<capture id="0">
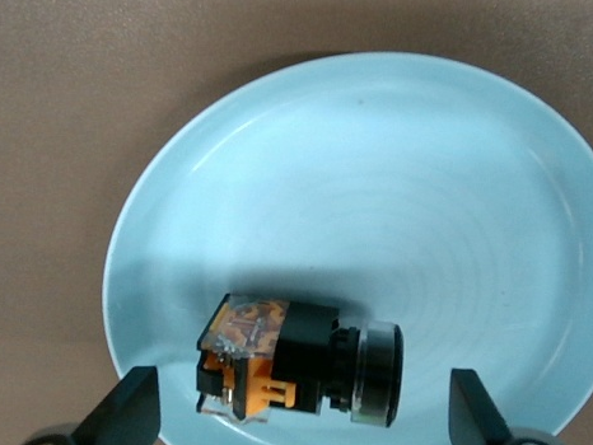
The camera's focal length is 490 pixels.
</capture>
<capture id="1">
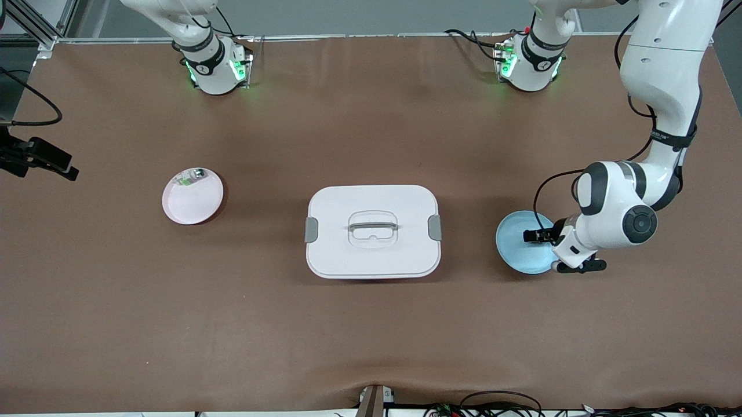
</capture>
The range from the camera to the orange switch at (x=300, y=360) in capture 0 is 163 mm.
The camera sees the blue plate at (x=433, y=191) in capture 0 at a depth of 174 mm.
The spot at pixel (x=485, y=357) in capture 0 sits 200 mm from the camera.
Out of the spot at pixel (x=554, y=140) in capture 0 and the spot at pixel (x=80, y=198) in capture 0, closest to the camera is the spot at pixel (x=554, y=140) in capture 0.
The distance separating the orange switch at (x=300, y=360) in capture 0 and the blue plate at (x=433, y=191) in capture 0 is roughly 74 mm.
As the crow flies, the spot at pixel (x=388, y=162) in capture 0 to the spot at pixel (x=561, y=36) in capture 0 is 72 mm.
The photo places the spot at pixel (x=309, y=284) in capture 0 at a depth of 190 mm.
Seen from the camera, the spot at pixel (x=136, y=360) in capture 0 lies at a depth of 187 mm.
